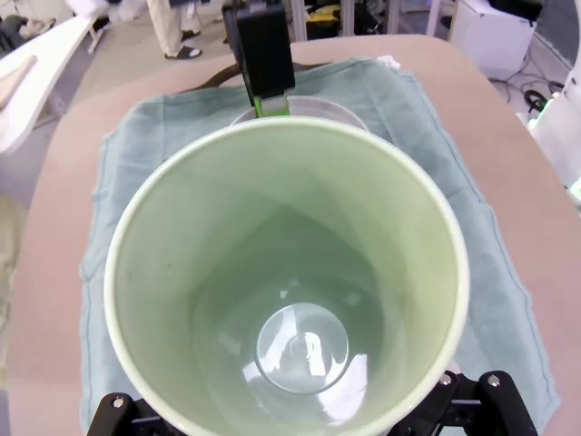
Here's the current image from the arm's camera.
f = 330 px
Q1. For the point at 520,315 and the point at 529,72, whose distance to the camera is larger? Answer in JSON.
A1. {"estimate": "point at 529,72"}

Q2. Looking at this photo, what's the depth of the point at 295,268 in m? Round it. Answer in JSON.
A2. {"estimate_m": 0.15}

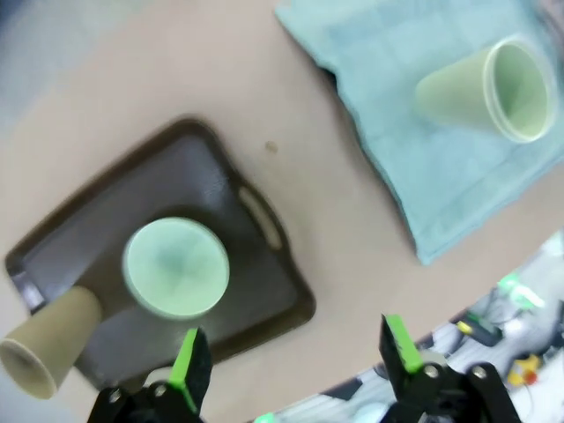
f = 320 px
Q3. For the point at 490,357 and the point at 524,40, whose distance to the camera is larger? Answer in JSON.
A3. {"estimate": "point at 490,357"}

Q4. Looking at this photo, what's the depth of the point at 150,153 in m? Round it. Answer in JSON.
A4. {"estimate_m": 0.34}

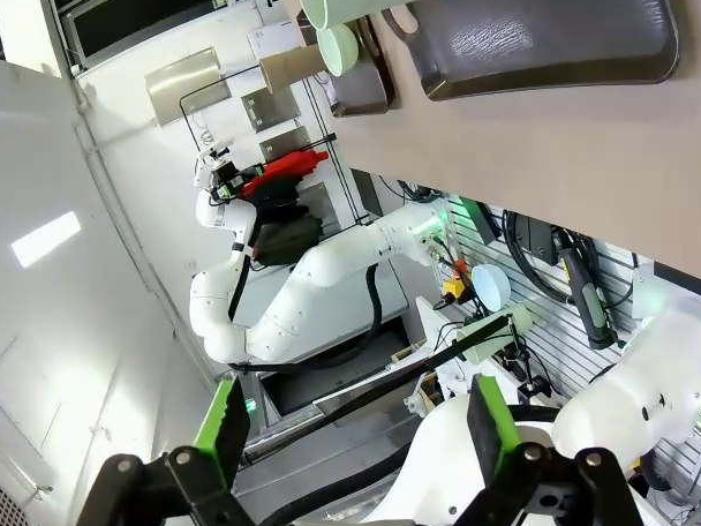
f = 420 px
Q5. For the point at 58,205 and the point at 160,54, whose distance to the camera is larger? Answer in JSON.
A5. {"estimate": "point at 160,54"}

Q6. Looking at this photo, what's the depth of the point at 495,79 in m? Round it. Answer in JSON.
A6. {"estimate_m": 0.41}

